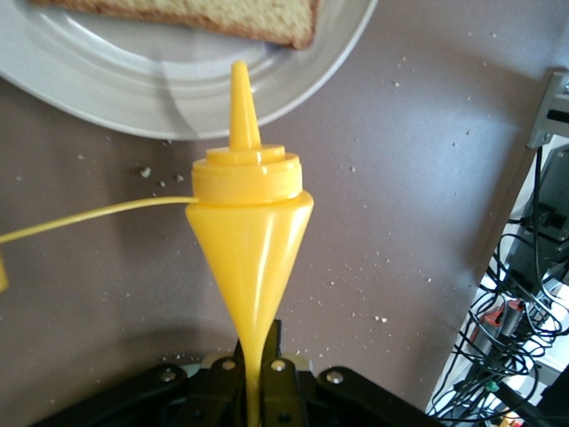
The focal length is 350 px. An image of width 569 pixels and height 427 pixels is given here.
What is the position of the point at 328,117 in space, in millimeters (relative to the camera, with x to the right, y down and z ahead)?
(28, -64, 228)

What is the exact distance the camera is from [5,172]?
0.148 metres

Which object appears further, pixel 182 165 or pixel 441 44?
pixel 441 44

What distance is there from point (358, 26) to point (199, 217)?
0.436 ft

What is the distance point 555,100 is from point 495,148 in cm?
8.2

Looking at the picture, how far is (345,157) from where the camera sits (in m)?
0.253

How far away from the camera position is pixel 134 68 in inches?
5.90

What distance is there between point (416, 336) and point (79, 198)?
1.520 ft

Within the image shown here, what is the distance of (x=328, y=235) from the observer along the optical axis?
0.925 feet

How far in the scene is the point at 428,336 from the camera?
0.510 m

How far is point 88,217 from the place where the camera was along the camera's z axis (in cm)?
17.4

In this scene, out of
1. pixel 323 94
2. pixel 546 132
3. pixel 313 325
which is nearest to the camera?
pixel 323 94

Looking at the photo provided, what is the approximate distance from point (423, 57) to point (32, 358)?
317 mm

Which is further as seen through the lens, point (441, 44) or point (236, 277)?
point (441, 44)

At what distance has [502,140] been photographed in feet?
1.201

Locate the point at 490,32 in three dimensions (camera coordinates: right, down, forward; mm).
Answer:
(165, -148, 276)

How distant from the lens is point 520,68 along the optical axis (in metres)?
0.323
